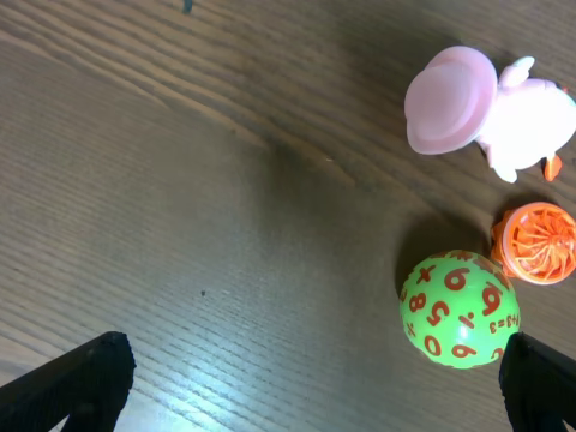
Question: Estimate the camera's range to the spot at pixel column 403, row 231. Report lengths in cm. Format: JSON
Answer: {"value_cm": 25.9}

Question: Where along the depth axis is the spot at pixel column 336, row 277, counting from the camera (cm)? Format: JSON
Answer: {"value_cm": 25.6}

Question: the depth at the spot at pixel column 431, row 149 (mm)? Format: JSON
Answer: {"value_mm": 230}

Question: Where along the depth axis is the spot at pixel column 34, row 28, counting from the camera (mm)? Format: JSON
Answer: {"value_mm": 267}

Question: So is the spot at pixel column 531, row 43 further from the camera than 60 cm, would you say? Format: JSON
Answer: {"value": false}

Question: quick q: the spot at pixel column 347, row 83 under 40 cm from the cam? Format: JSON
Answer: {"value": true}

